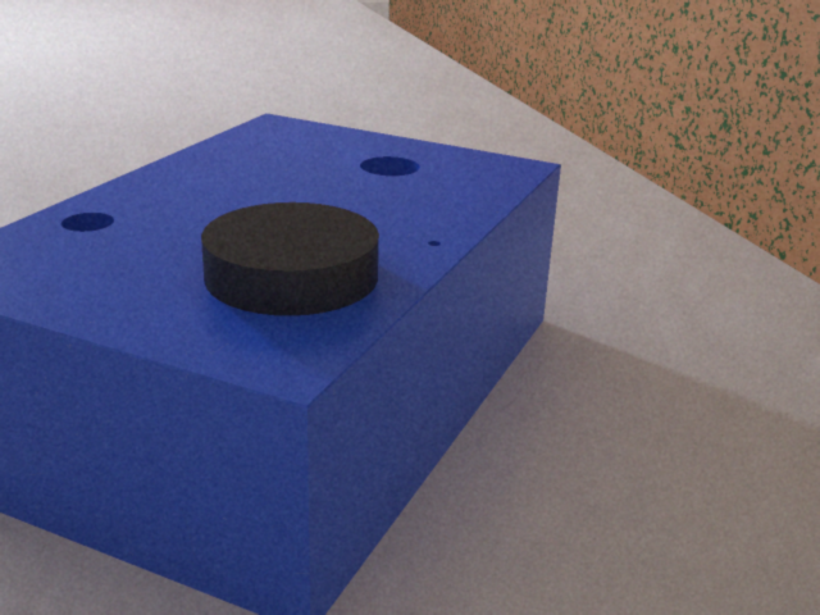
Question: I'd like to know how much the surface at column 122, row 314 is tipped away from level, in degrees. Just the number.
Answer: 0

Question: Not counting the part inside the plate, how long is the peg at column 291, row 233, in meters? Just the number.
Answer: 0.014

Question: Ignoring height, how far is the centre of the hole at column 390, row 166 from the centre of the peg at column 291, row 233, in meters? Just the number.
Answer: 0.109

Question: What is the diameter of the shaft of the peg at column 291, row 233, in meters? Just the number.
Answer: 0.052

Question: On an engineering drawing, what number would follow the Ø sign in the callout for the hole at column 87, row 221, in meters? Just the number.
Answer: 0.017

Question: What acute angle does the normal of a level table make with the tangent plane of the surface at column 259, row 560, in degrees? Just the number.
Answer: 0

